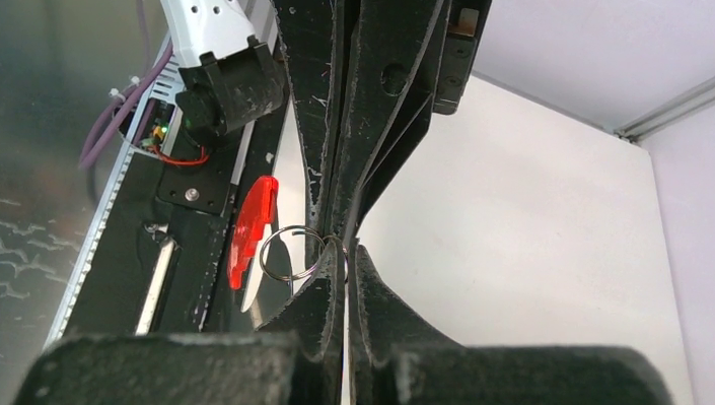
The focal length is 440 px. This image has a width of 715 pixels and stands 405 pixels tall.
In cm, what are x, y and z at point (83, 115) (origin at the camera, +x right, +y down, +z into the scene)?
(-29.2, -9.3, 45.8)

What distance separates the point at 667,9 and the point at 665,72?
145mm

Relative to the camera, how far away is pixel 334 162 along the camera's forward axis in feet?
0.472

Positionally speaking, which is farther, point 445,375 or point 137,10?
point 137,10

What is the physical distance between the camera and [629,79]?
77.6 centimetres

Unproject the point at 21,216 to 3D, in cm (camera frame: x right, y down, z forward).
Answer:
(-31.7, 1.3, 40.4)

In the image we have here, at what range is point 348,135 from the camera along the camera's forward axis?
0.444ft

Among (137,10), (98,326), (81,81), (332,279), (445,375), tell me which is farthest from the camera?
(137,10)

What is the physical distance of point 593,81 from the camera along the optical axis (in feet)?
2.603

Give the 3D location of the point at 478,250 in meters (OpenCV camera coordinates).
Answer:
(0.167, 0.066, 0.610)

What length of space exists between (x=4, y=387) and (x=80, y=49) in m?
0.348

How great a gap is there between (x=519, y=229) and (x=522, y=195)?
6.0 centimetres

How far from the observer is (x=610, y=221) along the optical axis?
0.742 metres

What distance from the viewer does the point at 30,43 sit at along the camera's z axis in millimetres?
461

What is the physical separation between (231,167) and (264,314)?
169 mm

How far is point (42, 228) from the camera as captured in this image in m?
0.407

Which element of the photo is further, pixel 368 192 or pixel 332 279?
pixel 368 192

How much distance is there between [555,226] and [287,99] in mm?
451

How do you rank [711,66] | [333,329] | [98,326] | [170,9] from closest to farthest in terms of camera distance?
[333,329] < [170,9] < [98,326] < [711,66]

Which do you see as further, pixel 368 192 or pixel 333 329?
pixel 368 192

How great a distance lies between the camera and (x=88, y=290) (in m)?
0.406

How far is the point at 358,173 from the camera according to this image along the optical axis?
141 millimetres

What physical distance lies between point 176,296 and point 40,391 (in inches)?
17.50
